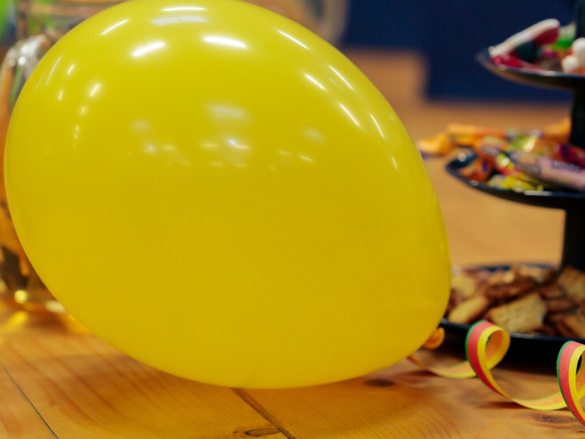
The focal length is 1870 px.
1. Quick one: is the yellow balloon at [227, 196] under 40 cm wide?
Yes
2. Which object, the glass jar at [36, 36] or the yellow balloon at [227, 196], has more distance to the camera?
The glass jar
